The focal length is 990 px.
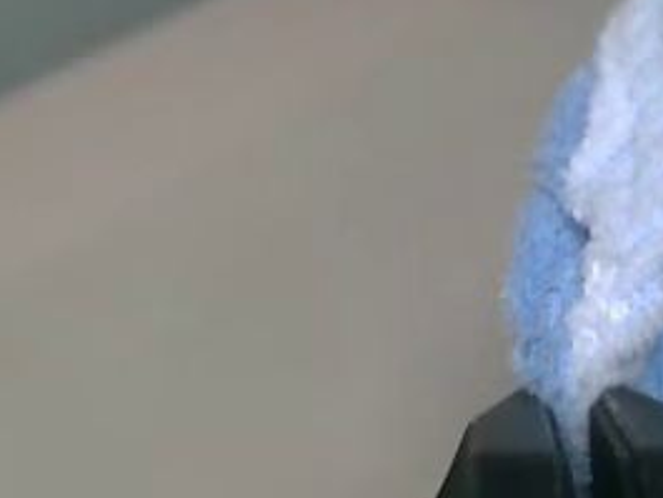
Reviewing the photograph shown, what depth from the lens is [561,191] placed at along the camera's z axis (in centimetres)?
10.8

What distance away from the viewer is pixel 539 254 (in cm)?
10.7

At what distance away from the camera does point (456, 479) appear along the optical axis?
0.245 ft

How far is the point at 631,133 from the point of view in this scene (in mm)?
110

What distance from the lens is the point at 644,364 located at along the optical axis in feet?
0.32

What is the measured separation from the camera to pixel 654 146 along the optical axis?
109 millimetres

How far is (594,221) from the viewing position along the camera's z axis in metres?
0.10
